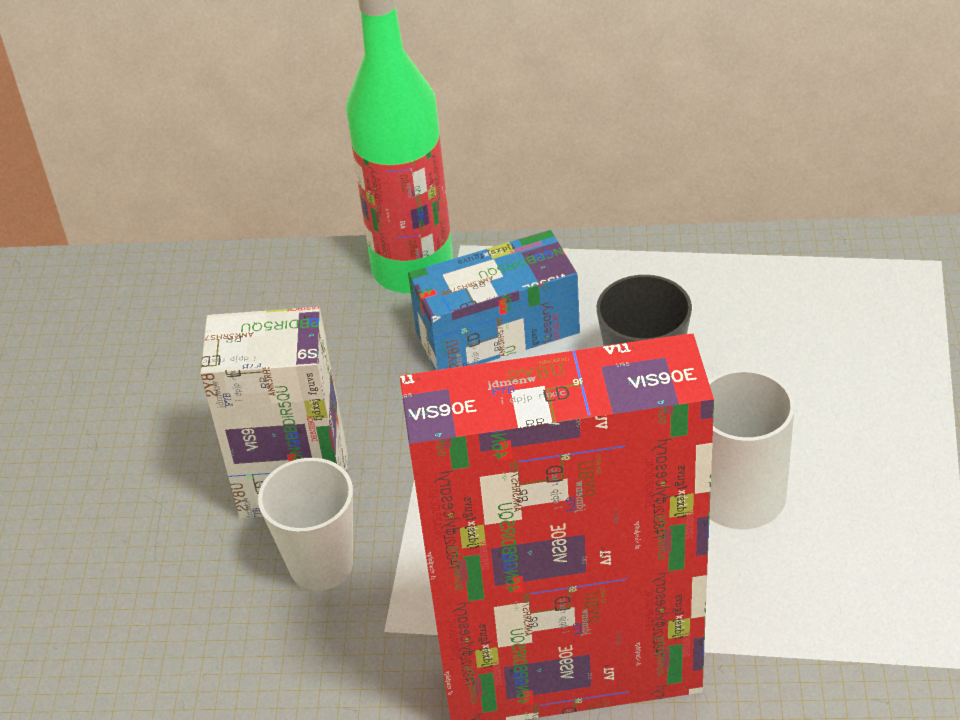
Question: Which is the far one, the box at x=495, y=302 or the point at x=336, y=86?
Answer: The point at x=336, y=86 is the more distant one.

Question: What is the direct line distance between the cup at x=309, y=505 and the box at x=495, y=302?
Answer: approx 0.24 metres

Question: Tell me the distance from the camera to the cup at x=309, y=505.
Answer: About 1.35 metres from the camera.

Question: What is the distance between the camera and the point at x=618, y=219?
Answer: Maybe 1.97 metres.

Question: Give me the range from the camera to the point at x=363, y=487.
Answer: 1.41 metres or so.

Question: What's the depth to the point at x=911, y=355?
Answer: The camera is 1.47 metres from the point at x=911, y=355.

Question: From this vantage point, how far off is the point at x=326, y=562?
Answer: Somewhere near 1.31 metres.

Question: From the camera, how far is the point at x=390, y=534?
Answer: Looks like 1.38 metres.

